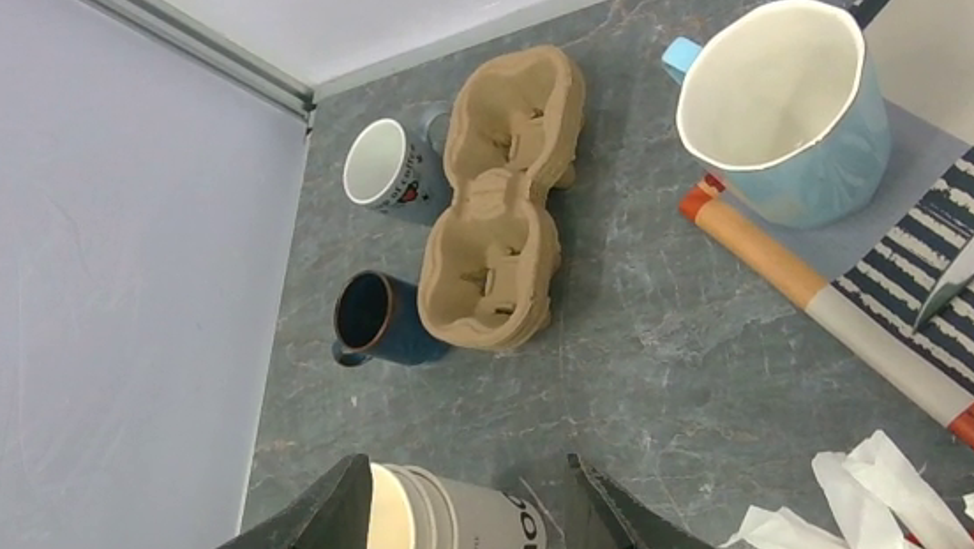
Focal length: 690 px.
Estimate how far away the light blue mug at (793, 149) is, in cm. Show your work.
Actual size ≈ 11.4 cm
Opposite edges: (746, 15), (820, 225)
Size in pixels = √((820 - 746)² + (225 - 15)²) = 223 px
Depth = focal length · actual size / size in pixels = 690 · 11.4 / 223 = 35.3 cm
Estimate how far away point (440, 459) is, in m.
0.552
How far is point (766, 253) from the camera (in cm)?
39.9
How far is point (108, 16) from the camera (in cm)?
66.1
